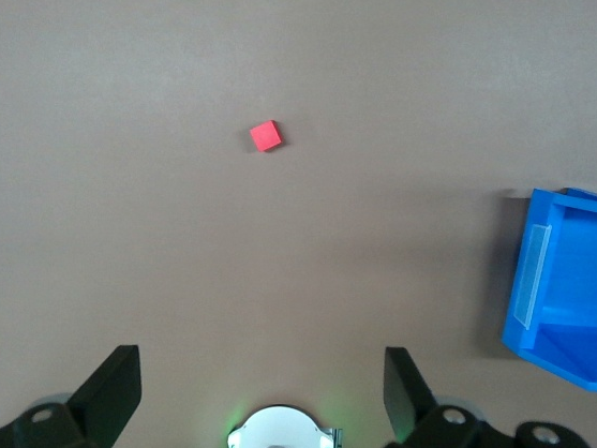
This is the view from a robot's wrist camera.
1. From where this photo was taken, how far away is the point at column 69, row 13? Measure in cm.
57.5 cm
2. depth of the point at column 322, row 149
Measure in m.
0.606 m
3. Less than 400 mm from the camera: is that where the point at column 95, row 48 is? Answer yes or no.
no
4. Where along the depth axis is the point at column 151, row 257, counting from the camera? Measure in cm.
65.8 cm
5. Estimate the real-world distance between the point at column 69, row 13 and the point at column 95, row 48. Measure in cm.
6.0 cm
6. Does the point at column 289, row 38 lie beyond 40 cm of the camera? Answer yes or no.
yes
